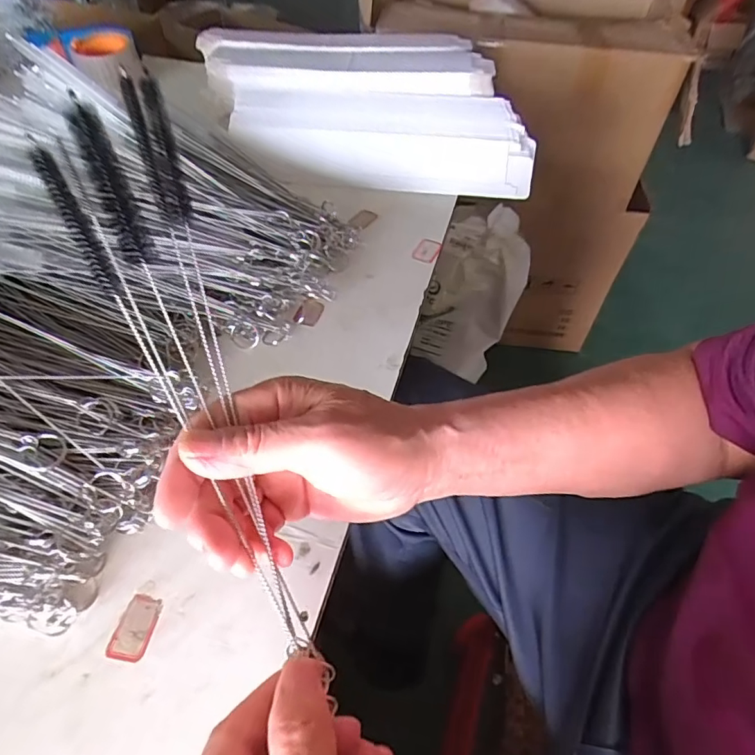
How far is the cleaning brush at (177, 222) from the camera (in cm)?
24.8
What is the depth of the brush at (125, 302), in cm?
23.6
